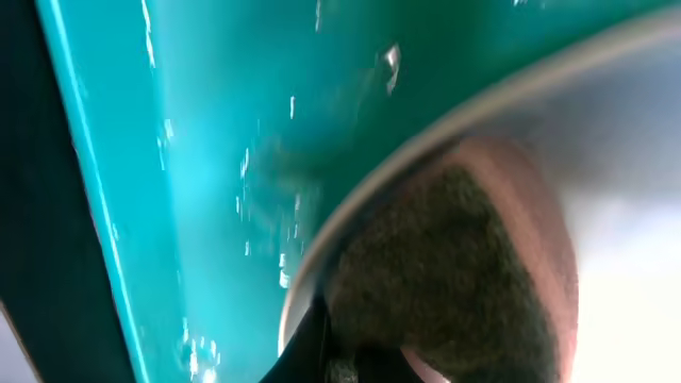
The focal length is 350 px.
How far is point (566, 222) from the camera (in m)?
0.073
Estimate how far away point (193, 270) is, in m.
0.108
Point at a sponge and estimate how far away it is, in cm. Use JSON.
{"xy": [452, 286], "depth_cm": 7.4}
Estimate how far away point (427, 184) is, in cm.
7.2
